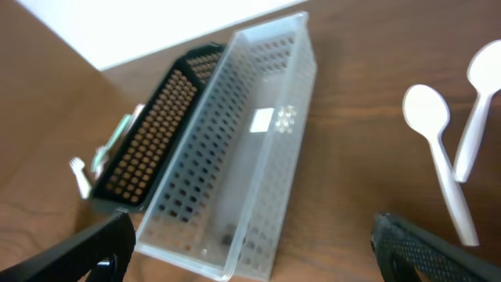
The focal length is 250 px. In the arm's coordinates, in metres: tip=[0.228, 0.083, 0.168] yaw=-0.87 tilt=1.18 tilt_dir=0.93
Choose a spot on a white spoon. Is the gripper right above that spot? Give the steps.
White spoon: at (484, 70)
Where the gripper would land: below the picture
Error right in the picture ≈ 0.190 m
Error up in the picture ≈ 0.199 m
Picture right, in the arm's axes = (cos(yaw), sin(yaw)) = (cos(-0.87), sin(-0.87)) = (0.645, -0.764)
Picture up, in the arm's axes = (-sin(yaw), cos(yaw)) = (0.764, 0.645)
Move = error right × picture right + error up × picture up = 0.190 × (0.645, -0.764) + 0.199 × (0.764, 0.645) = (0.275, -0.017) m
Goal = tip + move = (0.228, 0.083) + (0.275, -0.017) = (0.503, 0.066) m
Distance to move = √(0.275² + (-0.017)²) = 0.276 m
Lined up (within 0.02 m)? 0.276 ≥ 0.02, so no
